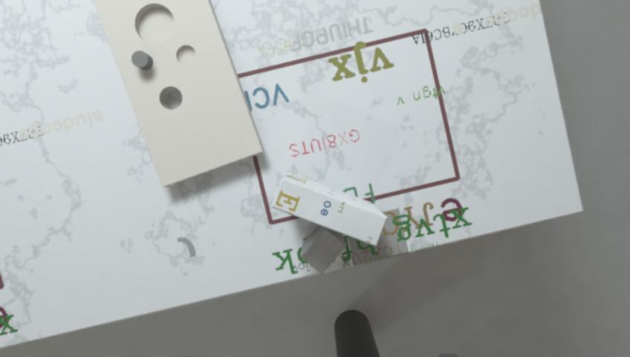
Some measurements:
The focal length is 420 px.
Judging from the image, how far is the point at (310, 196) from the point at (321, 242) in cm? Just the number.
5.1
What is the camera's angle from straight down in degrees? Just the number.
3
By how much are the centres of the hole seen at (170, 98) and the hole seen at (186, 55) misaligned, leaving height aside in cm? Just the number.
3.4
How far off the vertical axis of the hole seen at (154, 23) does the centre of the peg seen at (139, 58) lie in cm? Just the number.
2.9
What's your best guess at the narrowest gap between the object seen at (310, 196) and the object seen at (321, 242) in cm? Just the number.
0.6
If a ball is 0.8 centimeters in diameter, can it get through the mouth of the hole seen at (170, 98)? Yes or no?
Yes.
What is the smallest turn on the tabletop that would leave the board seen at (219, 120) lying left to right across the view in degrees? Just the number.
70
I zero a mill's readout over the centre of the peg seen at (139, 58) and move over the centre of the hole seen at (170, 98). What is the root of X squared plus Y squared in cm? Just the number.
3.2
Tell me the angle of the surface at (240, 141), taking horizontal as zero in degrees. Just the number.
0
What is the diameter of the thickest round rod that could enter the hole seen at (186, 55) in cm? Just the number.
1.5
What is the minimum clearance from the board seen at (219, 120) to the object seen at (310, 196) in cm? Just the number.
2.6
